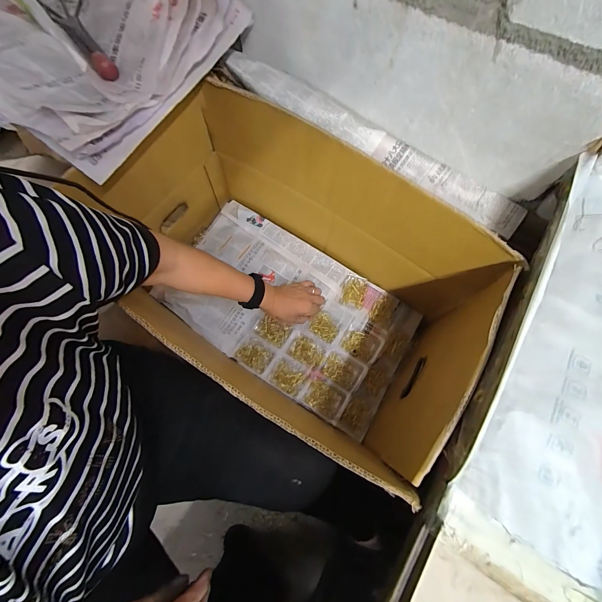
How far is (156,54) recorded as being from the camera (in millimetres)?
423

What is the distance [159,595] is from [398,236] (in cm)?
58.6

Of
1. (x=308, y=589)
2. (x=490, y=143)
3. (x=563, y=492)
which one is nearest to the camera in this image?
(x=563, y=492)

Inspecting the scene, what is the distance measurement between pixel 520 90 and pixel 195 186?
0.581m

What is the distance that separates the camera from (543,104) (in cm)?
37.3

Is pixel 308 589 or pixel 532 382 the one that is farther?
pixel 308 589

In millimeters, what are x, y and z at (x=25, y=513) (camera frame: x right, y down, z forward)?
(-204, 158, 212)

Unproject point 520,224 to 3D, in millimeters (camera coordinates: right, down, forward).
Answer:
(372, -130, 486)

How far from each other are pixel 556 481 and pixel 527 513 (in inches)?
1.69

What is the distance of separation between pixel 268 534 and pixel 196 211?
3.564ft

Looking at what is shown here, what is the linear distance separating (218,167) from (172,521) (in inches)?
41.98

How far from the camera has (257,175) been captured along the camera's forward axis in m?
0.612

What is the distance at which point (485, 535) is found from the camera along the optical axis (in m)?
0.268

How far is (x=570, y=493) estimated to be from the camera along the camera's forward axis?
0.898 feet

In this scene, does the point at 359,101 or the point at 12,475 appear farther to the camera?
the point at 359,101

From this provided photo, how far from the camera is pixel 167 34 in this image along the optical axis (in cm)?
42.0

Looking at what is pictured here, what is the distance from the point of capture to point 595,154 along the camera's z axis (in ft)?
1.257

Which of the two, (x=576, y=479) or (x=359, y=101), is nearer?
(x=576, y=479)

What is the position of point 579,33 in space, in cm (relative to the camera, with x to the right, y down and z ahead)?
(30.1, -29.0, 31.0)

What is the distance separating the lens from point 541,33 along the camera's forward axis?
325mm

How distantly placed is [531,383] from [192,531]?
105.3 centimetres

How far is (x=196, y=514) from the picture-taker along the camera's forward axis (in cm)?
93.2

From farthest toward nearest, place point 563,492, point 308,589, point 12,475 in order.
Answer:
point 308,589 > point 563,492 > point 12,475
